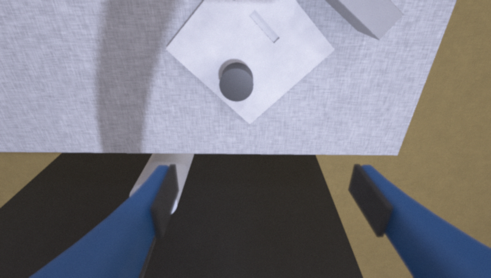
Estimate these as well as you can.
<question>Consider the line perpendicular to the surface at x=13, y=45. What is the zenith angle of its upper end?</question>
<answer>0°</answer>
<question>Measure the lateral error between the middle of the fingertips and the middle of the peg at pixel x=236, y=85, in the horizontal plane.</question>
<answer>5 centimetres</answer>
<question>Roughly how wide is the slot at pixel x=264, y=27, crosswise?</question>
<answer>1 centimetre</answer>
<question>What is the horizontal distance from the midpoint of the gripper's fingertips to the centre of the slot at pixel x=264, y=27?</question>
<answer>2 centimetres</answer>
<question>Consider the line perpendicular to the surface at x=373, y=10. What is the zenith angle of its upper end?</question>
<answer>0°</answer>
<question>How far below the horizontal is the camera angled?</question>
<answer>59°</answer>
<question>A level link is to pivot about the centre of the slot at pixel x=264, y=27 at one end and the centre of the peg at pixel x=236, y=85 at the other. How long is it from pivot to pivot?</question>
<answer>8 centimetres</answer>
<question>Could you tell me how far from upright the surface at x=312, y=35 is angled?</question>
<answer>90°</answer>
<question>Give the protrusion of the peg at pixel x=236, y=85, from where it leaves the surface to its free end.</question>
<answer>3 centimetres</answer>
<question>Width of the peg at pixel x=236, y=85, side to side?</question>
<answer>5 centimetres</answer>
